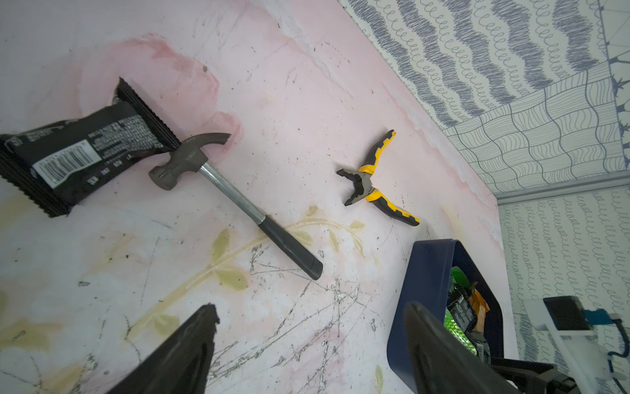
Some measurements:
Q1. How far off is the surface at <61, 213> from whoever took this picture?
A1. 12.1 centimetres

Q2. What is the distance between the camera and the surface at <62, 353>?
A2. 12.0 centimetres

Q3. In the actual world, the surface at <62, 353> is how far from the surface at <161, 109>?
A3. 15.6 centimetres

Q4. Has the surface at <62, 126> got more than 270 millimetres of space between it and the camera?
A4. Nope

